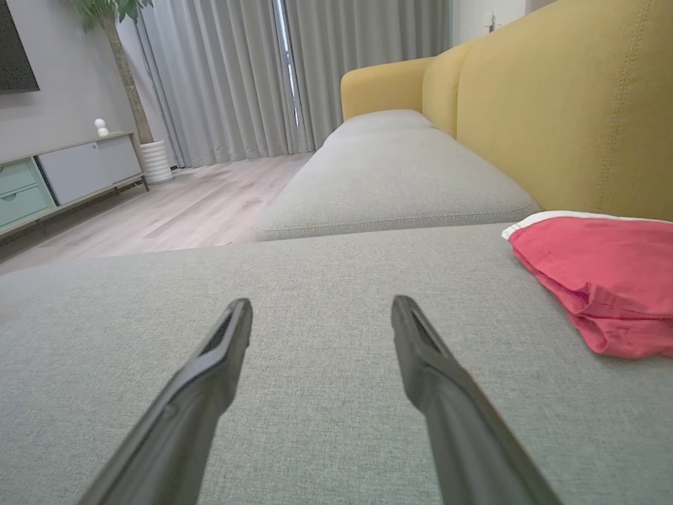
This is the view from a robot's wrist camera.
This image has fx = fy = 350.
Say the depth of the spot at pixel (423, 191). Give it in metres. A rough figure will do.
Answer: Its depth is about 0.7 metres.
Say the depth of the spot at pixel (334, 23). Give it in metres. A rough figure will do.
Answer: Its depth is about 3.3 metres.
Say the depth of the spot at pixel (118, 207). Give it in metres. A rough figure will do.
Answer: Its depth is about 2.6 metres.
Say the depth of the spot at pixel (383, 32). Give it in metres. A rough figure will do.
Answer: Its depth is about 3.3 metres.
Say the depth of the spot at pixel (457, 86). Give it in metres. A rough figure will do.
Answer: Its depth is about 1.5 metres.
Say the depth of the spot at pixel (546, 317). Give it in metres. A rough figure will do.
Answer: Its depth is about 0.3 metres.
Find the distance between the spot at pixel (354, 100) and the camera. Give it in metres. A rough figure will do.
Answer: Looks like 2.7 metres.
